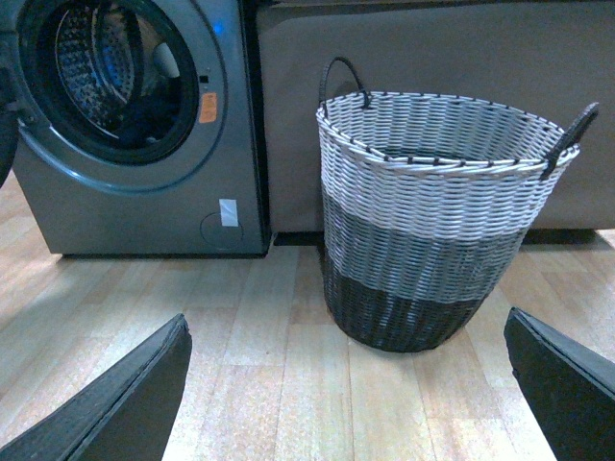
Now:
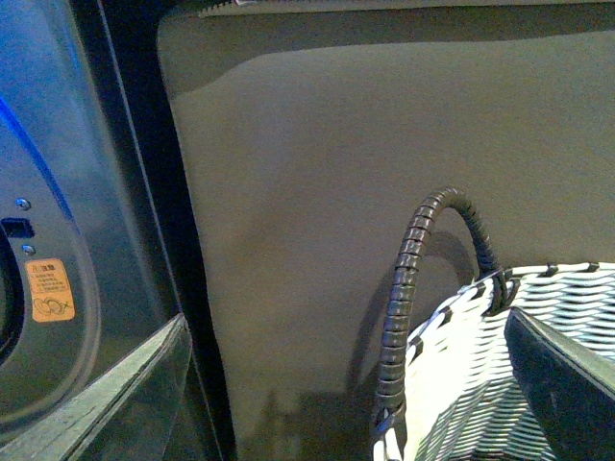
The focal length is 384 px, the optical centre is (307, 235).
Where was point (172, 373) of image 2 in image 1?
on the gripper
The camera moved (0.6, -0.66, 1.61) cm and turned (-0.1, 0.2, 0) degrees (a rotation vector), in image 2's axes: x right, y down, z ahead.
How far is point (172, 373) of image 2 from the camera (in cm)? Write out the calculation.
In image 1: it moves with the camera, so can't triangulate
Depth by eye ≈ 9.1 cm
